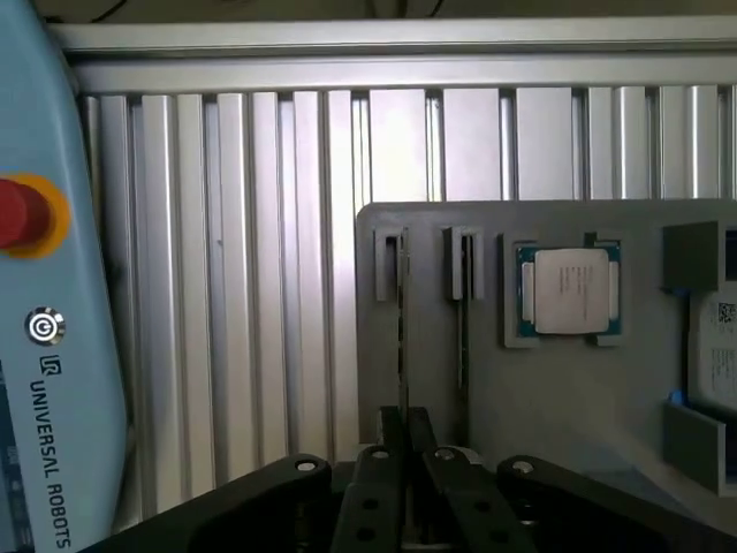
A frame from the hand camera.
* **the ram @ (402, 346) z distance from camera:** 9.4 inches
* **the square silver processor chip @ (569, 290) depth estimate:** 8.8 inches
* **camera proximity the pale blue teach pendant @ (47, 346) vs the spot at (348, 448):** the pale blue teach pendant @ (47, 346)
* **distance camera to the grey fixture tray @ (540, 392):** 9.4 inches
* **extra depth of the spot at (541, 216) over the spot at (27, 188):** 2.1 inches
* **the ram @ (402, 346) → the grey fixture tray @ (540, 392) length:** 3.0 inches
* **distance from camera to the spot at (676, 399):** 9.4 inches
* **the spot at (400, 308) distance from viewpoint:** 9.1 inches
